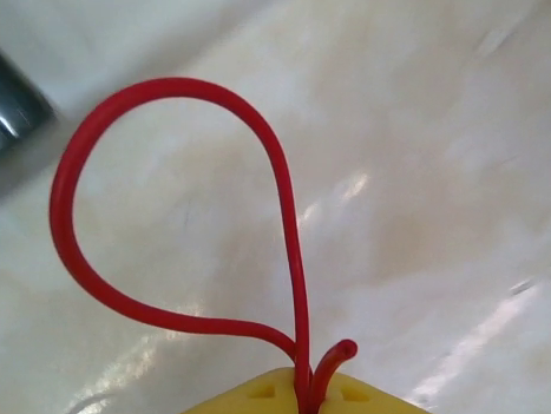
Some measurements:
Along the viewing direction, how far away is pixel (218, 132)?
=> 0.149 meters.
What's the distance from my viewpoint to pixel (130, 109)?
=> 0.148 meters.
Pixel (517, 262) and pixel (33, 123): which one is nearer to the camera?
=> Pixel (33, 123).
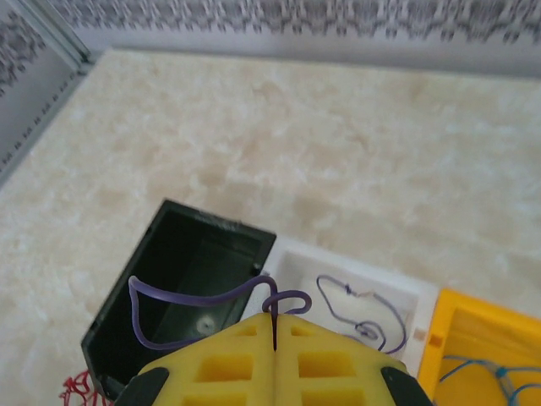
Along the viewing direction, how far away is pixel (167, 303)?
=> 0.345 meters.
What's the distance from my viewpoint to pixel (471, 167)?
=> 0.329 meters.
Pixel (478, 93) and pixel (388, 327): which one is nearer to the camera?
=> Pixel (388, 327).
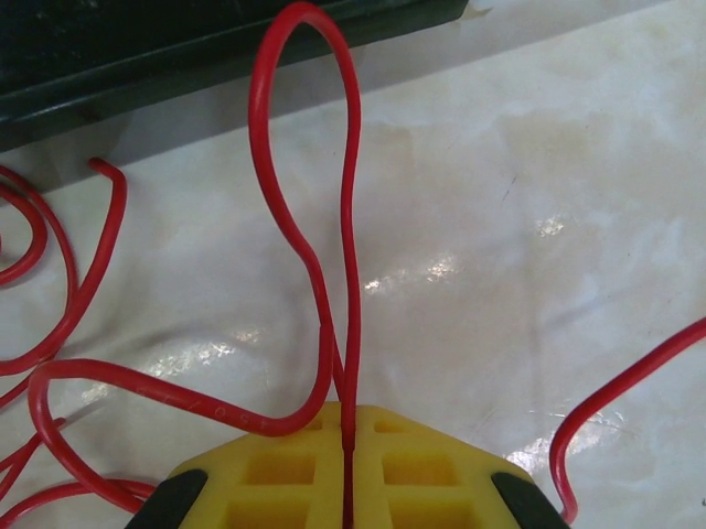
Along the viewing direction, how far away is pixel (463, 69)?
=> 0.115 meters.
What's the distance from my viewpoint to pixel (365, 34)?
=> 0.086 meters.
